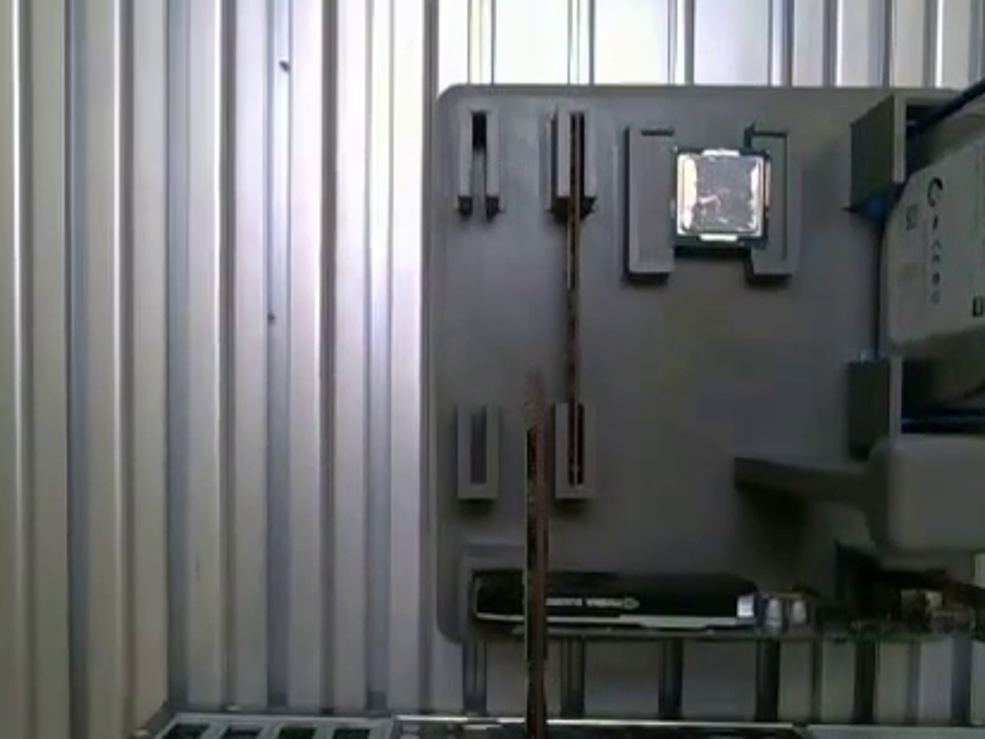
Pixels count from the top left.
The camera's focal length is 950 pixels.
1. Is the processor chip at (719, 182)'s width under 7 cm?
Yes.
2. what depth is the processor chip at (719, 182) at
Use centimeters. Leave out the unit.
35.0
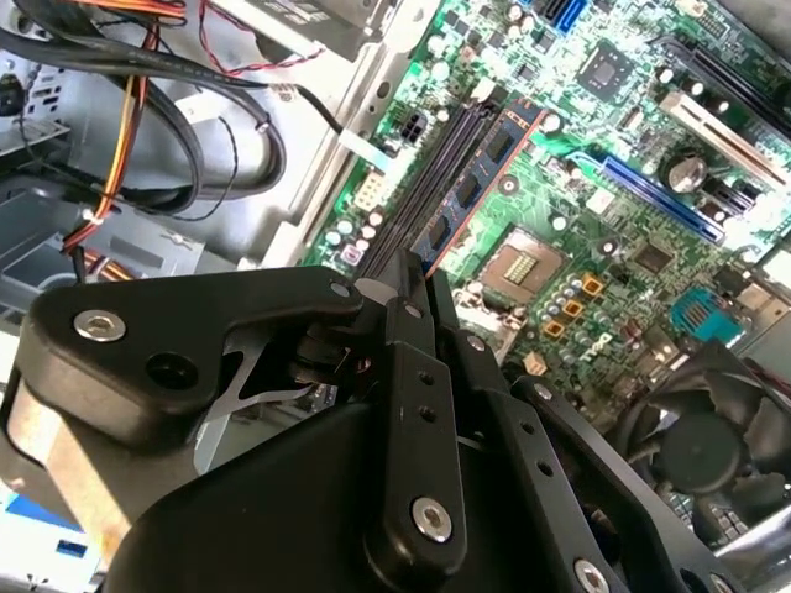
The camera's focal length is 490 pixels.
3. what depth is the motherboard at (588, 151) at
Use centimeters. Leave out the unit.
26.6
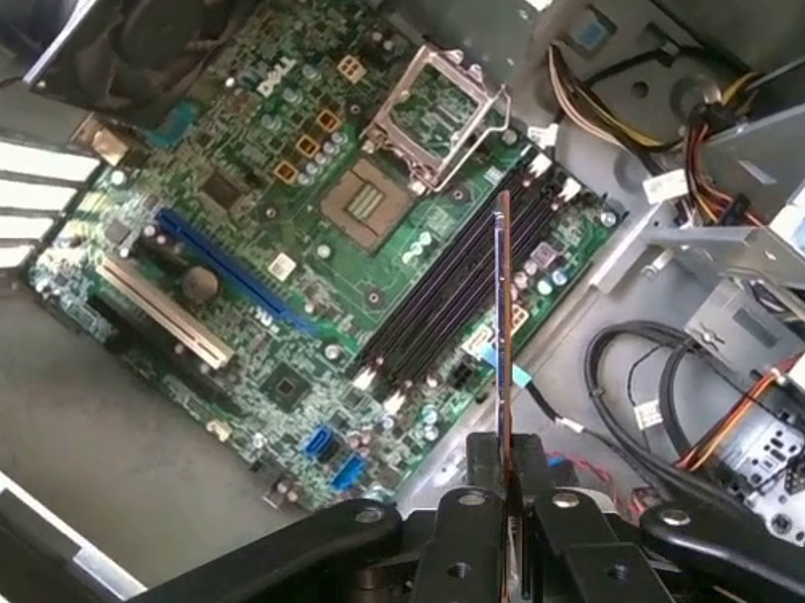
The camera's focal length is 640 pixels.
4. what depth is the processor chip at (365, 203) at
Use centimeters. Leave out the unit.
35.5
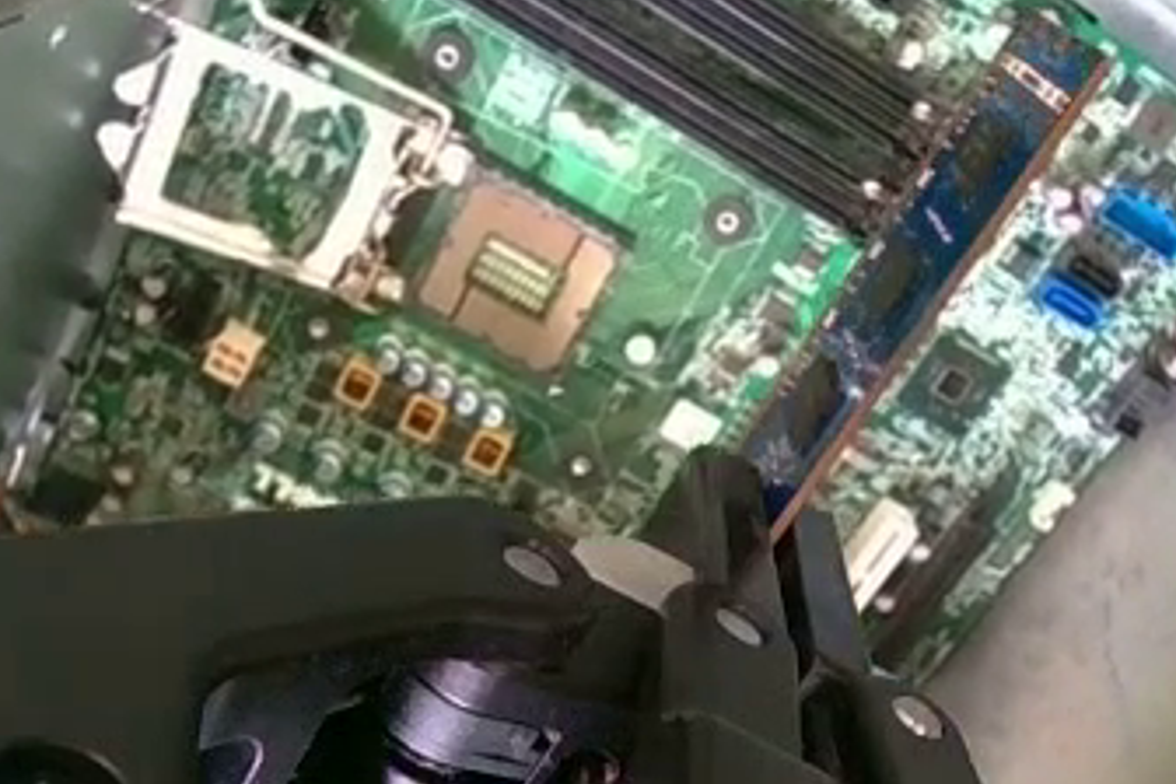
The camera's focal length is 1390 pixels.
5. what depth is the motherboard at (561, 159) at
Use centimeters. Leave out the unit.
32.7
